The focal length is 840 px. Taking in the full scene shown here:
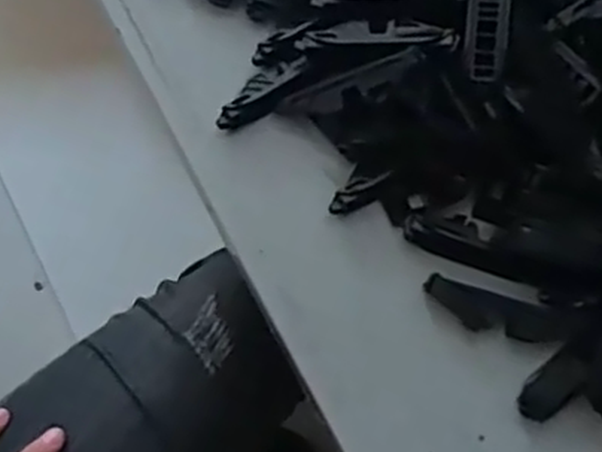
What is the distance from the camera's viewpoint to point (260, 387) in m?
0.560

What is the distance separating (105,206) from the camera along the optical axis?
42.42 inches

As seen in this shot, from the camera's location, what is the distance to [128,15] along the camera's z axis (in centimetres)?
49.3

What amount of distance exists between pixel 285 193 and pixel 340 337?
8.3cm

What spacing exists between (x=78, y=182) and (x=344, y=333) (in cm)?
71.4

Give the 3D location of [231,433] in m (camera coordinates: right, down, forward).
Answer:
(-0.048, 0.132, 0.552)

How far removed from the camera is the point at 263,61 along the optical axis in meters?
0.481

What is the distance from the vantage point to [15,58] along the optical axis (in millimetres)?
1093

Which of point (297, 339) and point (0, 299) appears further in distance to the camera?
point (0, 299)

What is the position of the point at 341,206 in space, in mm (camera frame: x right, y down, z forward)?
(19, -11, 461)

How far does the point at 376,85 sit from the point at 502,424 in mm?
180

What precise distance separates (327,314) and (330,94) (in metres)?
0.117

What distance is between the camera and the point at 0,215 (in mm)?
1036

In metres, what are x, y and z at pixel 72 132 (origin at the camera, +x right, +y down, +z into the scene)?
(-0.310, -0.127, 1.095)

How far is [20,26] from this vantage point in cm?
109.2

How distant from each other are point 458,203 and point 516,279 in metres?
0.049

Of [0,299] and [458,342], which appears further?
[0,299]

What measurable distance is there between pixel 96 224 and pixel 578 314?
72.9 cm

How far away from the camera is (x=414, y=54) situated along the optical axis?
449 millimetres

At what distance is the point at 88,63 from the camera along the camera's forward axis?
43.61 inches
